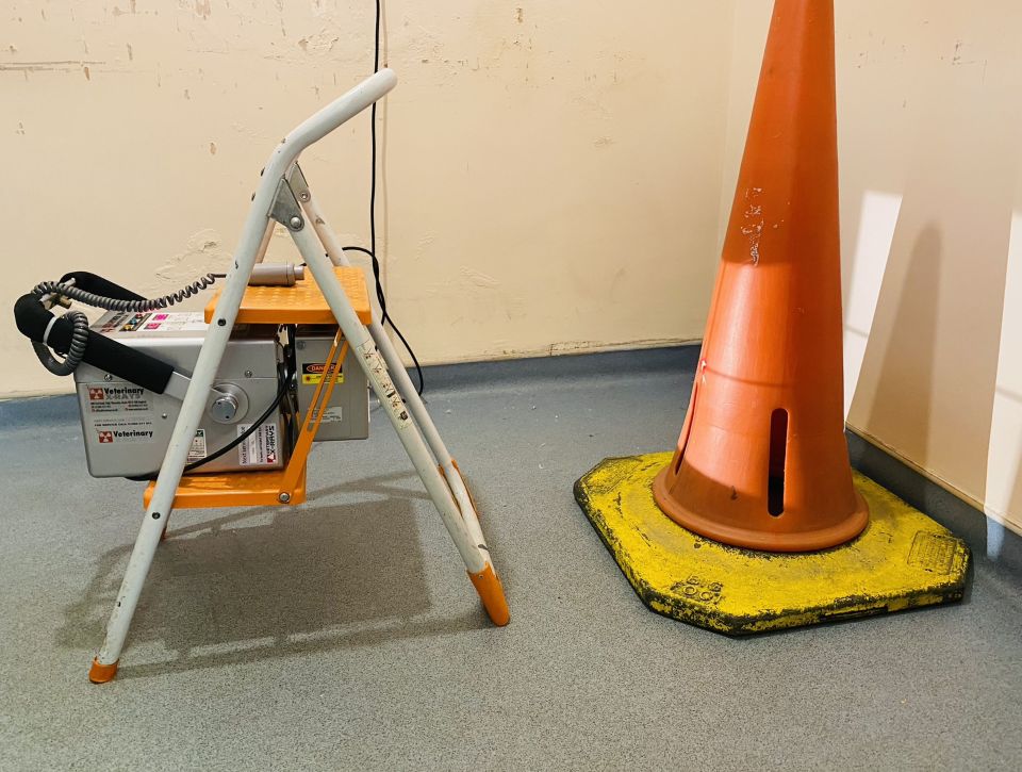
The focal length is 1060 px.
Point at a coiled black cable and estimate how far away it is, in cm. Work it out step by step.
Position in the image: (124, 304)
Endpoints: (32, 293), (215, 280)
Apparent size = sqrt((215 - 32)**2 + (293 - 280)**2) = 183 px
Physical size ~ 23.0 cm
Distance = focal length * physical size / apparent size = 1060 * 23.0 / 183 = 133.2 cm
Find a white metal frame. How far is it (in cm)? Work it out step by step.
Position in the image: (349, 325)
Endpoints: (106, 678), (362, 82)
Apparent size = sqrt((362 - 106)**2 + (678 - 82)**2) = 649 px
Physical size ~ 74.6 cm
Distance = focal length * physical size / apparent size = 1060 * 74.6 / 649 = 121.8 cm
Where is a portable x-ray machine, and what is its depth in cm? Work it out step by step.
Position in the image: (245, 372)
Endpoints: (87, 453), (377, 321)
Apparent size = sqrt((377 - 87)**2 + (453 - 321)**2) = 319 px
Physical size ~ 37.8 cm
Distance = focal length * physical size / apparent size = 1060 * 37.8 / 319 = 125.6 cm
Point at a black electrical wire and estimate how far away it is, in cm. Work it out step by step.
Position in the image: (238, 438)
Endpoints: (134, 480), (290, 384)
Apparent size = sqrt((290 - 134)**2 + (480 - 384)**2) = 183 px
Physical size ~ 22.0 cm
Distance = focal length * physical size / apparent size = 1060 * 22.0 / 183 = 127.4 cm
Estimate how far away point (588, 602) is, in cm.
140.6
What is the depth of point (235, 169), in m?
1.928
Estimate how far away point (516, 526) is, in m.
1.601
